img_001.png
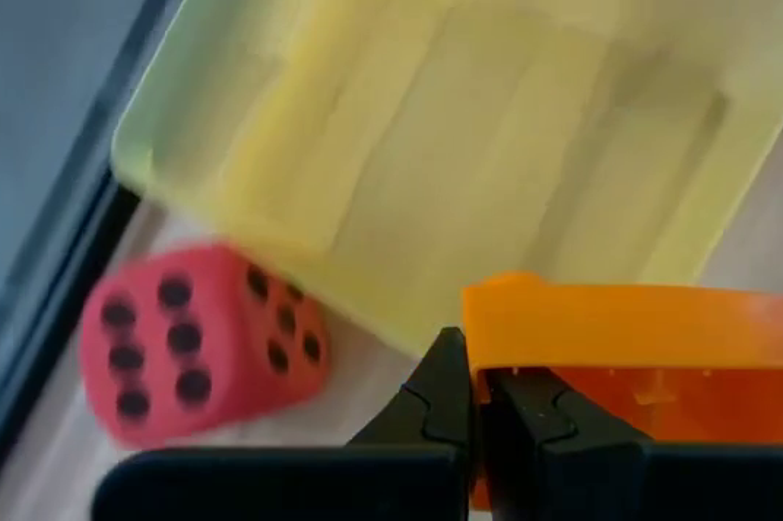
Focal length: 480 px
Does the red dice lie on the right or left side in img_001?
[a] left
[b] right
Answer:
a
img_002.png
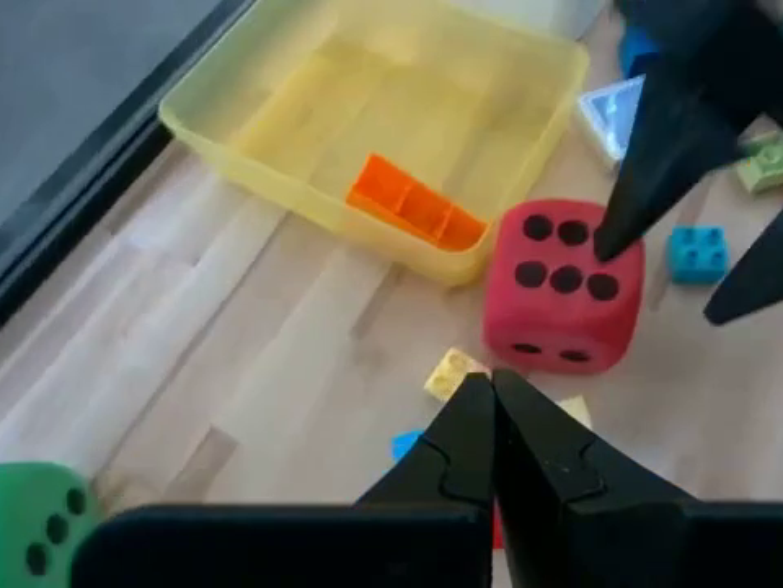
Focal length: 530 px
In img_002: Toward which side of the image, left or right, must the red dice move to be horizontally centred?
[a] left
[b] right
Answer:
a
